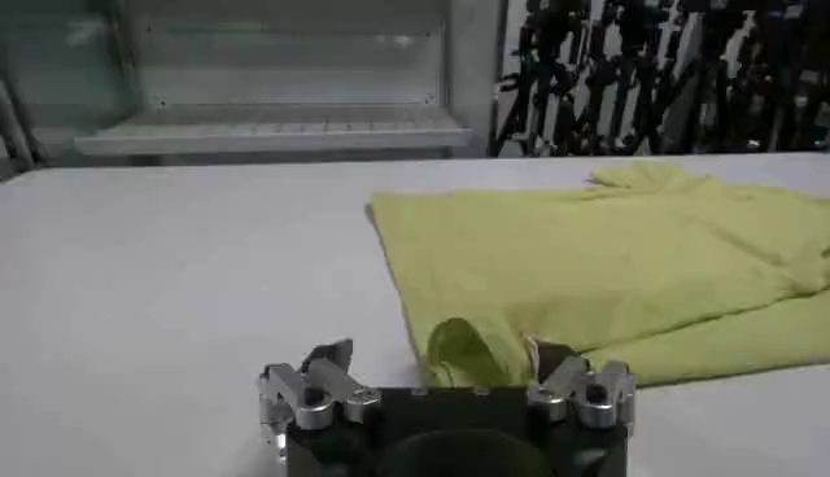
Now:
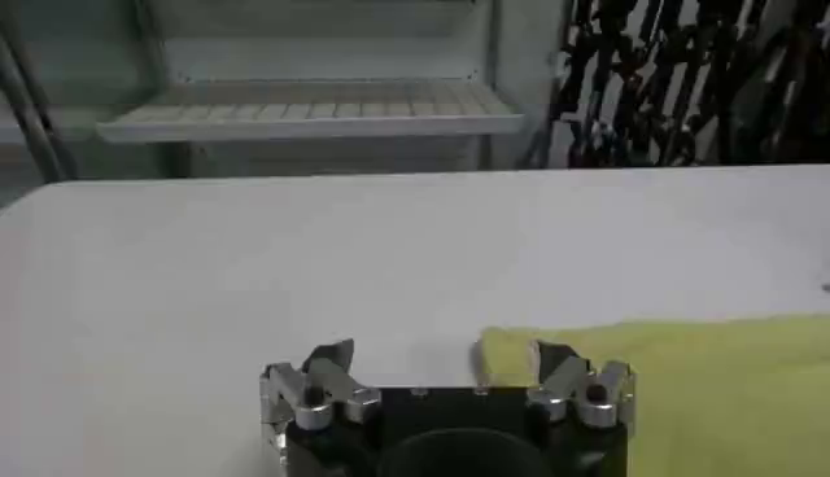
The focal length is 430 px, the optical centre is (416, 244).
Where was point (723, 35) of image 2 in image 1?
[645, 65]
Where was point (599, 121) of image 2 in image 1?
[543, 138]
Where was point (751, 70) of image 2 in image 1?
[673, 96]
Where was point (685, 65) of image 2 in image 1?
[614, 90]
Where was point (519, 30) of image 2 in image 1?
[466, 57]
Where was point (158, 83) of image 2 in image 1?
[134, 105]
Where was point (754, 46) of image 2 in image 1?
[672, 74]
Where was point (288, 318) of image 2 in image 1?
[249, 248]
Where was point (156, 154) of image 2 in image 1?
hidden
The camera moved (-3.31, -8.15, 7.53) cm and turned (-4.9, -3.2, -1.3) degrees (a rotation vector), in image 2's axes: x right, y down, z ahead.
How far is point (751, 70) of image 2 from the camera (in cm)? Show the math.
Same point in image 1: (673, 96)
Lens distortion: small
Corrected for the turn = (673, 96) rotated by (4.9, 3.2, 1.3) degrees = (720, 54)
Shift in x = 720 - 751 = -31 px
Pixels from centre = 720 - 416 = 304 px
Depth = (focal length * move right - pixels from centre * move ahead) / shift = (430 * (-3.31) - 304 * 7.53) / (-31) = (-1423.3 - 2289.12) / (-31) = -3712.42 / (-31) = 119.8 cm
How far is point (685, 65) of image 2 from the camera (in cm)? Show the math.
Same point in image 1: (614, 90)
Lens distortion: small
Corrected for the turn = (614, 90) rotated by (4.9, 3.2, 1.3) degrees = (656, 47)
Shift in x = 656 - 685 = -29 px
Pixels from centre = 656 - 416 = 240 px
Depth = (focal length * move right - pixels from centre * move ahead) / shift = (430 * (-3.31) - 240 * 7.53) / (-29) = (-1423.3 - 1807.2) / (-29) = -3230.5 / (-29) = 111.4 cm
